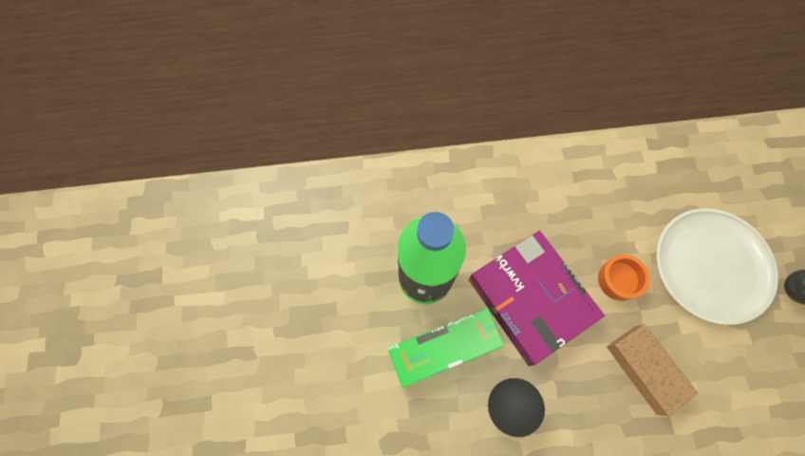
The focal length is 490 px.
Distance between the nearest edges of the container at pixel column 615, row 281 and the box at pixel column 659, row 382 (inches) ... 1 in
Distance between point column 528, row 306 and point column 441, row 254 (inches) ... 6 in
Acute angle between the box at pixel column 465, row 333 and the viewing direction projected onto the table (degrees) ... 69 degrees
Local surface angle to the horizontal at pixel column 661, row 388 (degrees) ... 0 degrees
